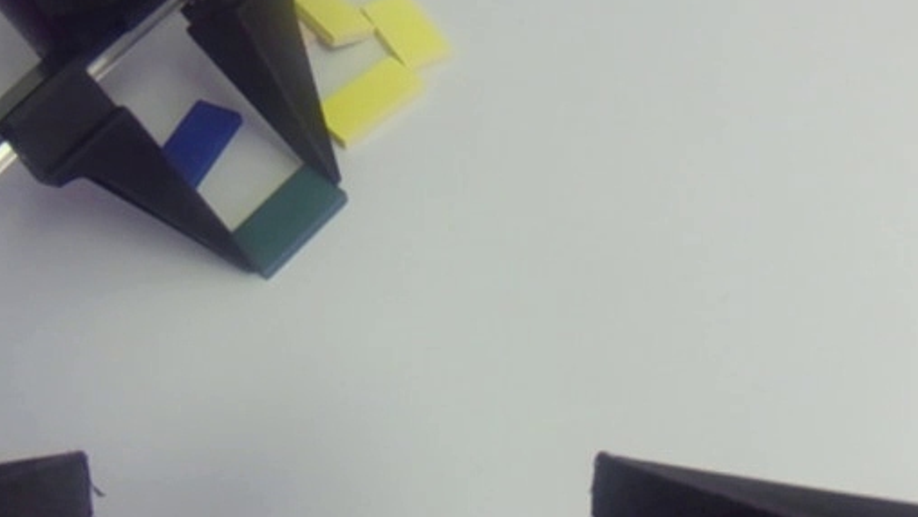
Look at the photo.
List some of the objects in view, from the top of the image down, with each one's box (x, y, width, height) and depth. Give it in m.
yellow block: [322, 58, 101, 88], 0.317 m
blue block: [163, 101, 79, 85], 0.315 m

